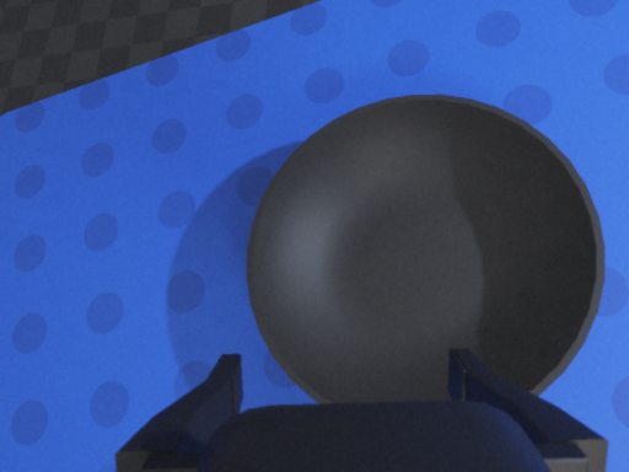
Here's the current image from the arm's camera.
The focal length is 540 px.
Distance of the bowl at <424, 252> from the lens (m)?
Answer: ~0.258 m
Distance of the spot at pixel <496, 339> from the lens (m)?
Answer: ~0.233 m
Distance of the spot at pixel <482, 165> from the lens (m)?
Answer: ~0.253 m
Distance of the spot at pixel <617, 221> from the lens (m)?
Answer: ~0.244 m
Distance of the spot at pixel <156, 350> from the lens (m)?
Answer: ~0.283 m
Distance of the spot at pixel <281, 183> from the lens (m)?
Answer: ~0.255 m
